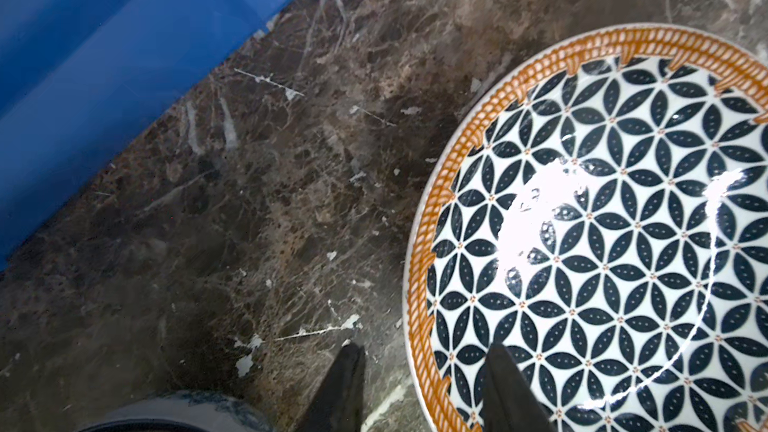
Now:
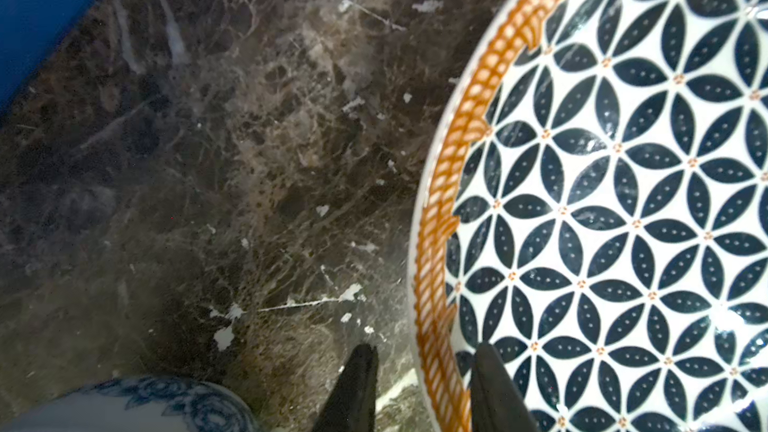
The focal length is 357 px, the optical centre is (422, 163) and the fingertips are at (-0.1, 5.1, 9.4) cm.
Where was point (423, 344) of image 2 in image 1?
[414, 340]
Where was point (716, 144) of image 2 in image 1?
[603, 203]
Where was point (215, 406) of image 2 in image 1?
[249, 410]
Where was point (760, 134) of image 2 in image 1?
[630, 197]
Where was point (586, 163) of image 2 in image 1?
[519, 217]
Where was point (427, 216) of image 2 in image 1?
[416, 251]
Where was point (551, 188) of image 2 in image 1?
[497, 235]
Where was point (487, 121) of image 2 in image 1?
[452, 190]
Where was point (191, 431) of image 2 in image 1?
[237, 423]
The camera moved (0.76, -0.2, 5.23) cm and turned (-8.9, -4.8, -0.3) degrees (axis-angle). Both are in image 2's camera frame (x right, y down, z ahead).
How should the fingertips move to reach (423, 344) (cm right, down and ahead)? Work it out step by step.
In image 1: (414, 340)
Lens distortion: small
With the camera's turn undone = (414, 340) rotated by (8.9, 4.8, 0.3) degrees = (443, 276)
Parallax in y = 276 − 344 = -68 px
Pixels from centre = 276 − 163 = 113 px
Depth = (focal length × move down − pixels from centre × move ahead) ÷ parallax = (357 × (-0.2) − 113 × 5.23) ÷ (-68) = (-71.4 − 590.99) ÷ (-68) = -662.39 ÷ (-68) = 9.7 cm
Right of the camera ≈ 0.0 cm
Down from the camera ≈ 4.6 cm
Offset = (right, down, depth) − fingertips = (0.0, 4.6, 9.7) − (-0.1, 5.1, 9.4) = (0.1, -0.5, 0.3) cm
Is that point where the fingertips would close? maybe
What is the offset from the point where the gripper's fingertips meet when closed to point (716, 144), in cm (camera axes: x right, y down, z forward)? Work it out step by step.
In image 1: (603, 203)
Lens distortion: small
With the camera's turn undone = (603, 203) rotated by (8.9, 4.8, 0.3) degrees = (641, 149)
Parallax in x = 641 − 716 = -75 px
Pixels from centre = 641 − 422 = 219 px
Depth = (focal length × move right − pixels from centre × move ahead) ÷ parallax = (357 × 0.76 − 219 × 5.23) ÷ (-75) = (271.32 − 1145.37) ÷ (-75) = -874.05 ÷ (-75) = 11.7 cm
Right of the camera = (x − centre x) × depth ÷ focal length = (716 − 422) × 11.7 ÷ 357 = 9.6 cm
Down from the camera = (y − centre y) × depth ÷ focal length = (144 − 163) × 11.7 ÷ 357 = -0.6 cm
Offset = (right, down, depth) − fingertips = (9.6, -0.6, 11.7) − (-0.1, 5.1, 9.4) = (9.7, -5.7, 2.3) cm
Is that point where the fingertips would close? no
